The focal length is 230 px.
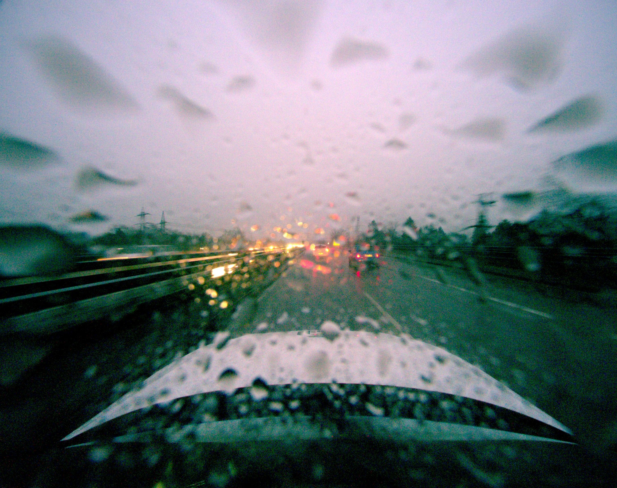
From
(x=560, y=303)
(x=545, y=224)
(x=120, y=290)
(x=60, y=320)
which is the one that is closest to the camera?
(x=120, y=290)

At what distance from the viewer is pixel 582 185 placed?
15865 mm

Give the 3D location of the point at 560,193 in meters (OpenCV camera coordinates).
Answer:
(16.82, -3.29, 15.65)

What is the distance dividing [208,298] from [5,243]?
16722mm

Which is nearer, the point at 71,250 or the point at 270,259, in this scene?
the point at 270,259

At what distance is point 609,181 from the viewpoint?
14386 mm

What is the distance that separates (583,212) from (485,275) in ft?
30.8

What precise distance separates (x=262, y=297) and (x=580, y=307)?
25.4 feet

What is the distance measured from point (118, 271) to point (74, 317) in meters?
1.58

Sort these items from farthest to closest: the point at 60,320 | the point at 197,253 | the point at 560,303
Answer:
the point at 197,253
the point at 560,303
the point at 60,320

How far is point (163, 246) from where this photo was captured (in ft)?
52.9

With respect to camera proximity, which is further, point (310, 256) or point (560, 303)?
point (310, 256)

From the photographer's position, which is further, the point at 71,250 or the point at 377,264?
the point at 71,250

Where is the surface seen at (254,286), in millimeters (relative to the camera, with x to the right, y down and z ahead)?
(-2070, 1513, 8140)

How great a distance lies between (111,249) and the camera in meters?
20.2

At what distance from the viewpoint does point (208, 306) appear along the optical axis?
550 centimetres

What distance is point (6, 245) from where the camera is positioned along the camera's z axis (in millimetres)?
16121

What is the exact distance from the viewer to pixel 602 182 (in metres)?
14.5

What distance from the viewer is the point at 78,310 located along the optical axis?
13.6ft

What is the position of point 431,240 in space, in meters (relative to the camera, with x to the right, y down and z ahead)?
(11.04, -0.22, 21.46)

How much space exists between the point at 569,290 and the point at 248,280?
10801mm

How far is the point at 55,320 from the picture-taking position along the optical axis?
3.65m

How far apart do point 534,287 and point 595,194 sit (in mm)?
13131
